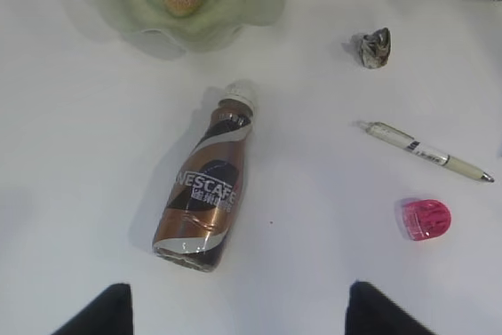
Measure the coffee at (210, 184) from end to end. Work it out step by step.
Real size ≈ 16.9 cm
Opposite edges: (180, 265), (248, 87)
Size in the image = sqrt((248 - 180)^2 + (265 - 87)^2) = 191 px
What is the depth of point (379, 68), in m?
0.456
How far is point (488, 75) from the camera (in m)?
0.472
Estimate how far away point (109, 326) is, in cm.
9.9
